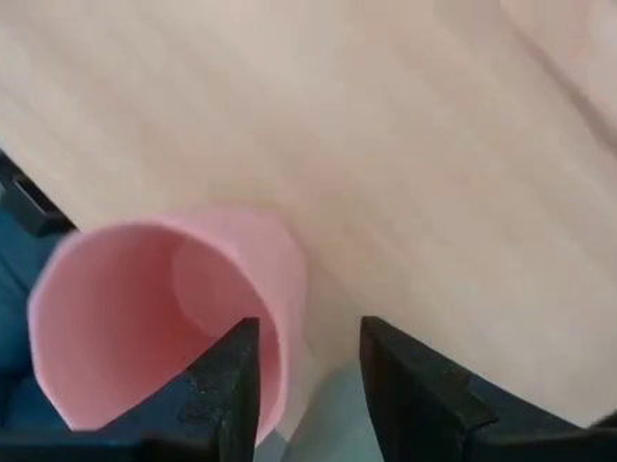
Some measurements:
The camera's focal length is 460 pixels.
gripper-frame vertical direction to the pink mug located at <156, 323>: down
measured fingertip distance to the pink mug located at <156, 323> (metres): 0.121
